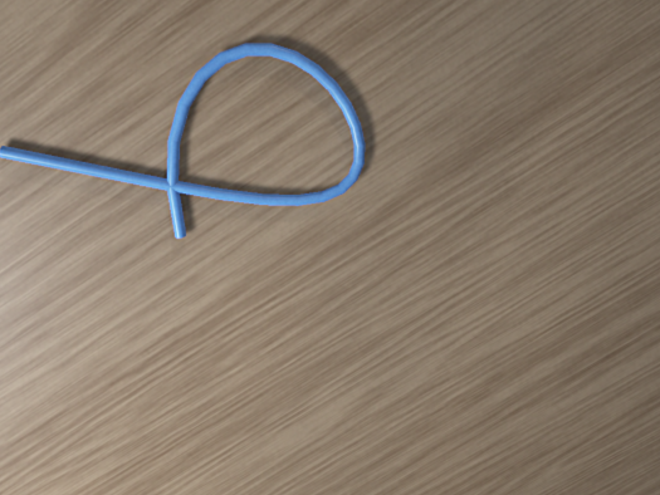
In this image, the depth of the surface at (77,412) is roughly 27.9 cm.
Along the camera's viewing axis, the surface at (565,430) is 32.8 cm out.
From the camera's viewpoint, the farther of the surface at (356,199) and the surface at (164,461) is the surface at (164,461).
From the lens, the surface at (267,109) is about 23.5 cm away.
From where the picture was taken, the surface at (561,42) is about 24.1 cm away.
The camera sees the surface at (196,263) at a depth of 25.7 cm.
Measured point to point, the surface at (356,199) and the surface at (267,109) are 5.8 cm apart.
